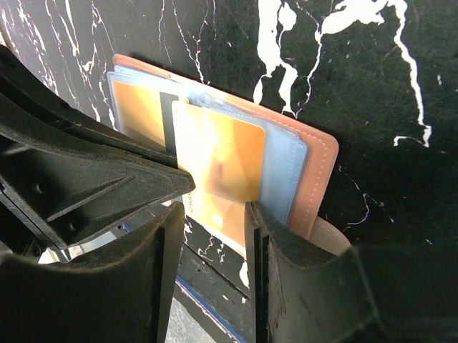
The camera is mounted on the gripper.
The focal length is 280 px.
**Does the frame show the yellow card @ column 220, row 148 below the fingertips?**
no

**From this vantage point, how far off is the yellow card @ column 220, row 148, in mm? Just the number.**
145

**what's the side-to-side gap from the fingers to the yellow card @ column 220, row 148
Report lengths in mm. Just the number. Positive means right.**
+4

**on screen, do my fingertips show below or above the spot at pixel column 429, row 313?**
above

